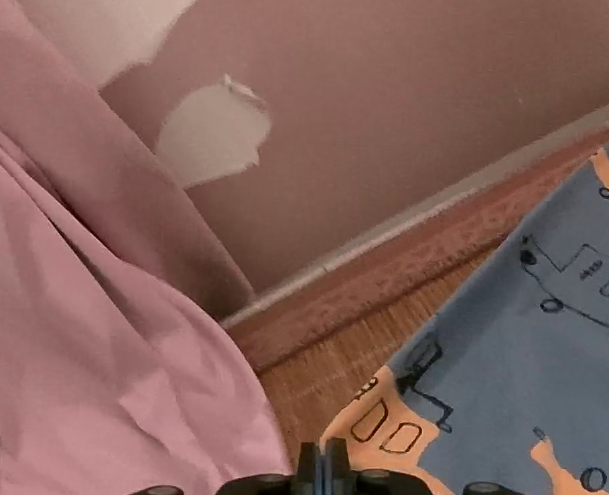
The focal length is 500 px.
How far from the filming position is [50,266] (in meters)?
0.228

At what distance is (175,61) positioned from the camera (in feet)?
0.933

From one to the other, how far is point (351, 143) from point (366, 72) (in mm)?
49

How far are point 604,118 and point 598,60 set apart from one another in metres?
0.050

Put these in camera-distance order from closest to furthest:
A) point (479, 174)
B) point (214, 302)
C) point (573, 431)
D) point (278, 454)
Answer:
point (573, 431), point (278, 454), point (214, 302), point (479, 174)

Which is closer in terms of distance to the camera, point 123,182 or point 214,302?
point 123,182

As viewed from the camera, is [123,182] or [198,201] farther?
[198,201]

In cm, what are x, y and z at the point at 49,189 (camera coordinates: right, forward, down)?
(-13.6, 24.0, -3.6)

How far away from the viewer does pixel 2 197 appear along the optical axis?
0.705 ft

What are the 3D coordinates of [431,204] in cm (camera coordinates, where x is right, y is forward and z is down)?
(9.1, 35.1, -3.2)

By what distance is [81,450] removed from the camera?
0.240 metres

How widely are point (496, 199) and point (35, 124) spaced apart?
29.1cm

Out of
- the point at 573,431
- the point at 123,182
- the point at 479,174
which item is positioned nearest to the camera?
the point at 573,431

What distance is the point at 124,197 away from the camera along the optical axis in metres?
0.261

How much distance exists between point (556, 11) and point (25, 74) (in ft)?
1.184

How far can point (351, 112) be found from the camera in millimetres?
318

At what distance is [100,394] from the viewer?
0.782ft

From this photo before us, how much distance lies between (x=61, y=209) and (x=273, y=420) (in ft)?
0.514

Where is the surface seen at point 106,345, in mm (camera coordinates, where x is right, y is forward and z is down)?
(-102, 236, 47)

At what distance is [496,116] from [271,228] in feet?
0.598

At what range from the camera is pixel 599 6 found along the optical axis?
32.1cm

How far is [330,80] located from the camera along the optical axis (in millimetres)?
309

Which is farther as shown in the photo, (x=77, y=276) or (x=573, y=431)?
(x=77, y=276)
